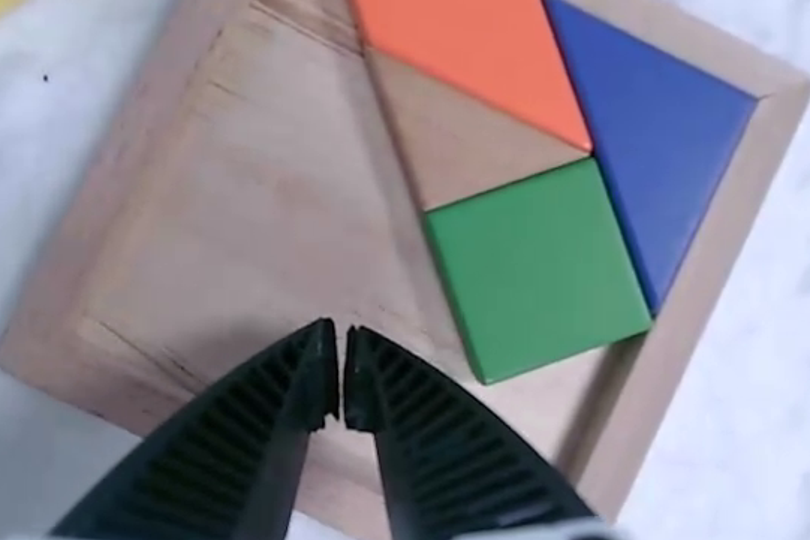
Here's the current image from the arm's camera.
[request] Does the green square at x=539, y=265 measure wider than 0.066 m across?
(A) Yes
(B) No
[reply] (B) No
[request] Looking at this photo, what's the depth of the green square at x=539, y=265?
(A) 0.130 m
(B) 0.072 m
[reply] (A) 0.130 m
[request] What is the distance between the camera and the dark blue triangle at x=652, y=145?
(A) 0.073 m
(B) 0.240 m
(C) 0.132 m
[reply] (C) 0.132 m
